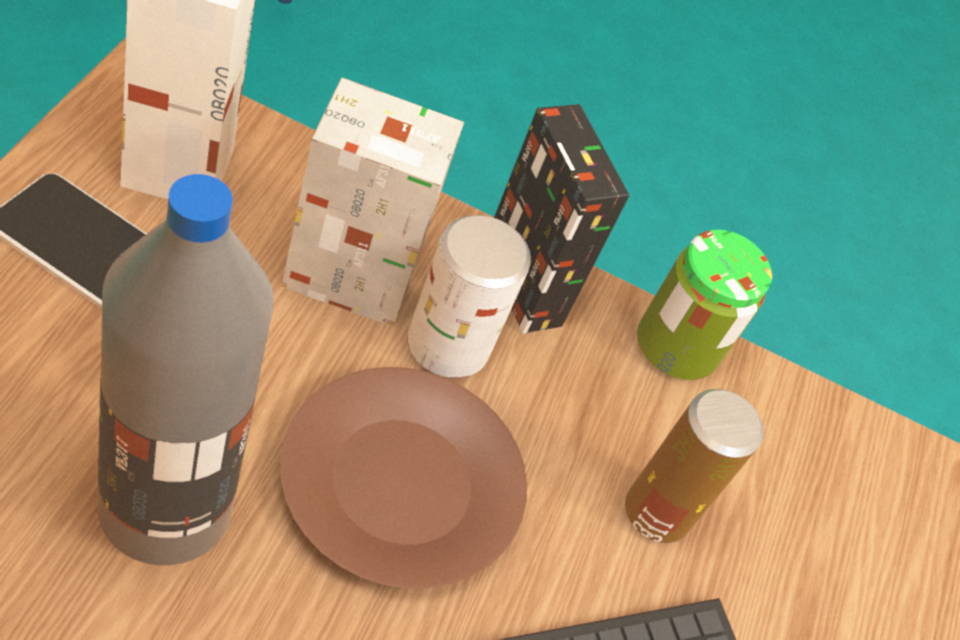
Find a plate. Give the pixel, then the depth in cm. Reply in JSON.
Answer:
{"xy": [403, 477], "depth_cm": 88.9}

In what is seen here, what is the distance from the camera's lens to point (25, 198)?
0.945 m

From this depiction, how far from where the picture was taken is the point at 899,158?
254.7 centimetres

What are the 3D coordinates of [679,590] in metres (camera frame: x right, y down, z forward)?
(0.143, 0.194, 0.895)

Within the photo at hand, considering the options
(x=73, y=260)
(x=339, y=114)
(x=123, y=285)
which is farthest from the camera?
(x=73, y=260)

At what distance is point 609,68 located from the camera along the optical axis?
2484 millimetres

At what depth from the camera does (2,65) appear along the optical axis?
208.7cm

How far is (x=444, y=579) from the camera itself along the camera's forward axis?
83.5cm

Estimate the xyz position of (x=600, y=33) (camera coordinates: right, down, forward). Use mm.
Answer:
(246, -584, 2544)

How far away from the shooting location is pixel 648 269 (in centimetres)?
218.2

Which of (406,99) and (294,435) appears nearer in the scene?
(294,435)

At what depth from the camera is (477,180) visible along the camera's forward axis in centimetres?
220.7

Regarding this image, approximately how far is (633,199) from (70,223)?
1.467 metres

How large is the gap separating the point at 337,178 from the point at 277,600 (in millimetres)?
287

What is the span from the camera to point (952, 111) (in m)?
2.690

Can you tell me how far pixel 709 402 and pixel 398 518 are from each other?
22.9cm

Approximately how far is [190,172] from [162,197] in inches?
1.66

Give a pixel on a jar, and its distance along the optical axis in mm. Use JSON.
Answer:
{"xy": [704, 304], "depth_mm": 938}

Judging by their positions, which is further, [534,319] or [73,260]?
[534,319]
